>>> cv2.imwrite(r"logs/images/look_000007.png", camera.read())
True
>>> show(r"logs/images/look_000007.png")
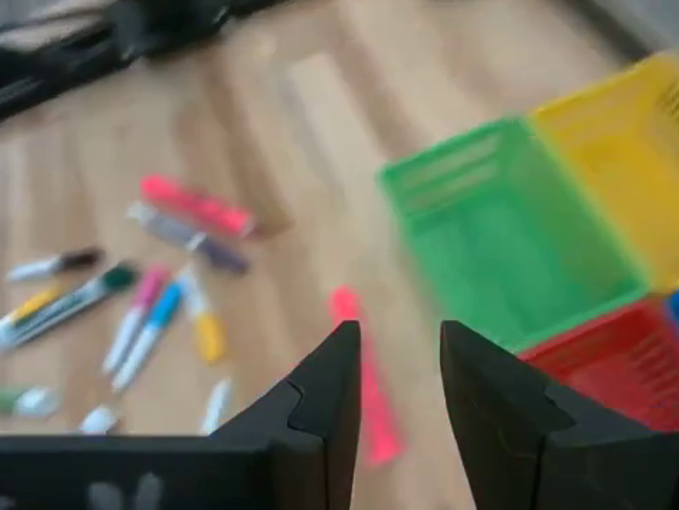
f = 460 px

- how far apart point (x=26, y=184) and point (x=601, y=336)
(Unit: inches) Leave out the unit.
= 20.8
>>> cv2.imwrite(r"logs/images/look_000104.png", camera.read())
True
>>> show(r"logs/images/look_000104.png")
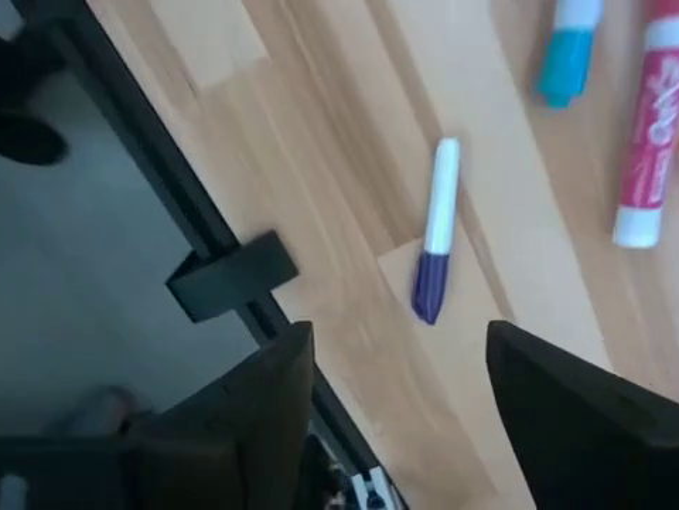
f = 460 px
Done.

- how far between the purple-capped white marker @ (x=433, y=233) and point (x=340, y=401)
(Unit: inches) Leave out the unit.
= 4.3
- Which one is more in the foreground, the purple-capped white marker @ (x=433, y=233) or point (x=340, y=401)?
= purple-capped white marker @ (x=433, y=233)
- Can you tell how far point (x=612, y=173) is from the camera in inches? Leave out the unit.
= 8.0
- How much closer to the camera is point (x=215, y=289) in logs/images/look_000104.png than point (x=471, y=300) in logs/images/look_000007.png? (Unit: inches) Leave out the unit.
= 4.2
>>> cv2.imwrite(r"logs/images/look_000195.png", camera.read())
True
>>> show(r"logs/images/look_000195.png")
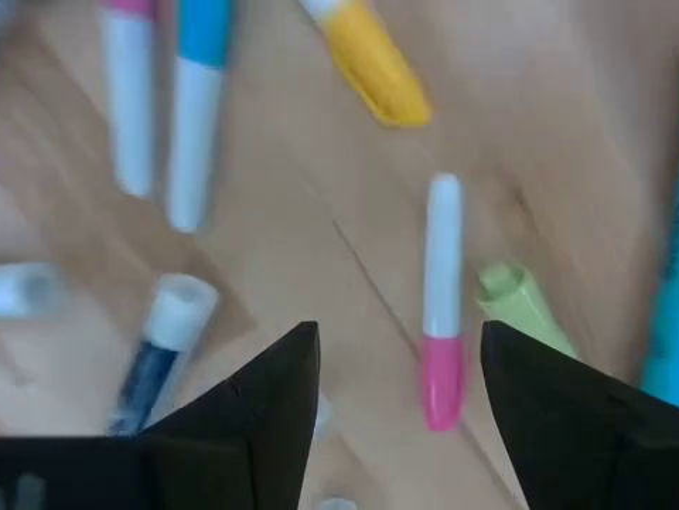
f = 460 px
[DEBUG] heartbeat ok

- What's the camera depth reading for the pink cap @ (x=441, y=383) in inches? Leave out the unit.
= 5.9
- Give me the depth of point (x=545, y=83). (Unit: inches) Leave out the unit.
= 5.0
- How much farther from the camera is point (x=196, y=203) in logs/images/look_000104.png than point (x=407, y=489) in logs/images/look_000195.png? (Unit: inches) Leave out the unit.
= 1.4
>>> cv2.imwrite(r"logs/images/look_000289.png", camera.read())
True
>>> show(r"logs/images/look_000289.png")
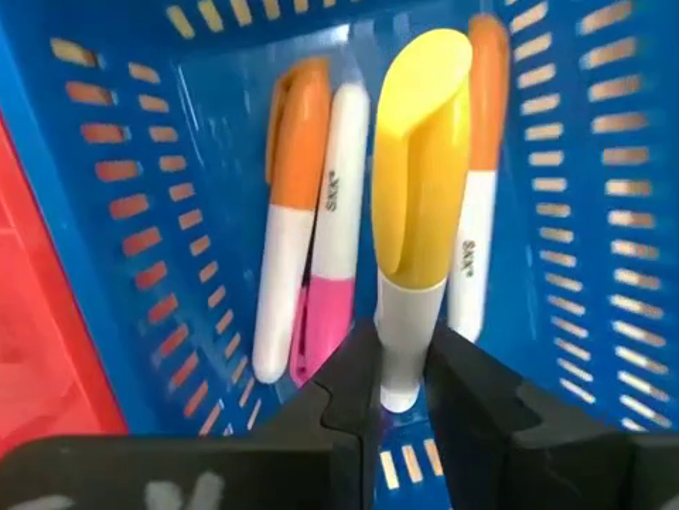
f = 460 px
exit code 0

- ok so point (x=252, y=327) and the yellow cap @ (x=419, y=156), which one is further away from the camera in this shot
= point (x=252, y=327)
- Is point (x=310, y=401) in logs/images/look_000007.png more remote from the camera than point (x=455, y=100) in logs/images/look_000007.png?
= nope
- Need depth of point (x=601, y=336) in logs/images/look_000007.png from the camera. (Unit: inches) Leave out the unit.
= 10.3
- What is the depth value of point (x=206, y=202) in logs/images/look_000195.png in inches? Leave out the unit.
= 5.7
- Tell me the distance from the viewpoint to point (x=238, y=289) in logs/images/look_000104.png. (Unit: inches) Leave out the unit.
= 8.6
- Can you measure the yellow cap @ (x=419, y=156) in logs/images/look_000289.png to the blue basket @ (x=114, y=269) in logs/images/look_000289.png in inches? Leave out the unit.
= 2.2
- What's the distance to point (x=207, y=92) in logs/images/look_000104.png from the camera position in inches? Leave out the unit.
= 7.7
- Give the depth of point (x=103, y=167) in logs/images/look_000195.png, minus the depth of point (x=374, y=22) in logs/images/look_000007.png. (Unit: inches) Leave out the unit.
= -12.9
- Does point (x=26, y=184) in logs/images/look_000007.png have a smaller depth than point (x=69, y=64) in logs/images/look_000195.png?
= nope
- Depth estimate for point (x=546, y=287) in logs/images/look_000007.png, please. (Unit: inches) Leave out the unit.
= 12.6
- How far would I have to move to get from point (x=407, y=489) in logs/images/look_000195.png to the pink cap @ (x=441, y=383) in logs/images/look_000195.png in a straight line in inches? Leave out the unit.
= 2.2
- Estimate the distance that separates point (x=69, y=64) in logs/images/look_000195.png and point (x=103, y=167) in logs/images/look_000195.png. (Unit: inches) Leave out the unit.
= 1.2
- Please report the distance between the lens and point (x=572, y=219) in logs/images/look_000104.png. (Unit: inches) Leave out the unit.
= 8.3
